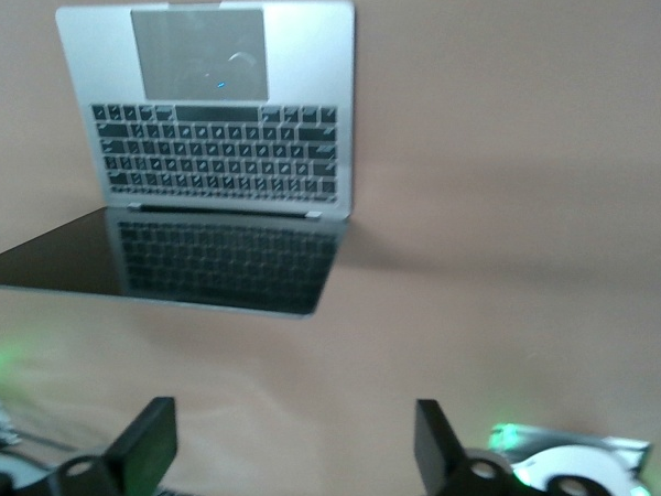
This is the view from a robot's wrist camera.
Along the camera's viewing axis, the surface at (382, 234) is 483 mm out.
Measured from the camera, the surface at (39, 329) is 636 mm away.
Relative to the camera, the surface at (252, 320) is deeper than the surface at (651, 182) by 146 mm.
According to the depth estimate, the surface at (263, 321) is 561 mm from the camera.
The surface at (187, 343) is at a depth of 598 mm.
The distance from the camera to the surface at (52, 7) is 435 mm.
